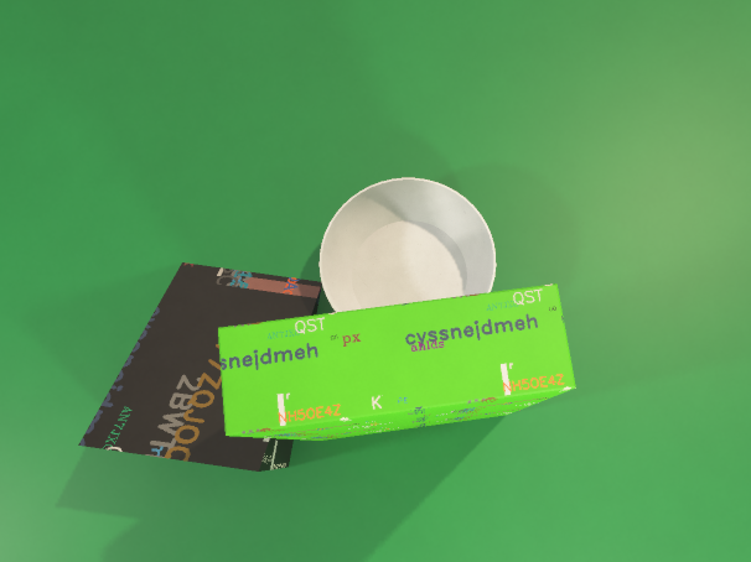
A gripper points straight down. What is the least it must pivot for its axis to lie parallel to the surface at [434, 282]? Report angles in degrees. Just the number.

90

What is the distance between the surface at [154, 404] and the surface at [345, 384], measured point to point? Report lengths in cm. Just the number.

20.3

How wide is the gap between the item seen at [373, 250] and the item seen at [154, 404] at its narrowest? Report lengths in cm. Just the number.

1.7

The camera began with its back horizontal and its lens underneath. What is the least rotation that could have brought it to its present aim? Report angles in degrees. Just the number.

16

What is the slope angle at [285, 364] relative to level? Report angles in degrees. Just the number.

0

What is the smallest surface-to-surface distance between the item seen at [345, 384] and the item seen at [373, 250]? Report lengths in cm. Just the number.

1.0

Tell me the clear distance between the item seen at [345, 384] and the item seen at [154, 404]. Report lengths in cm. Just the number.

0.7

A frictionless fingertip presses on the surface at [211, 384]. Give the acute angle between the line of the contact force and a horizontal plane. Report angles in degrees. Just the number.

60

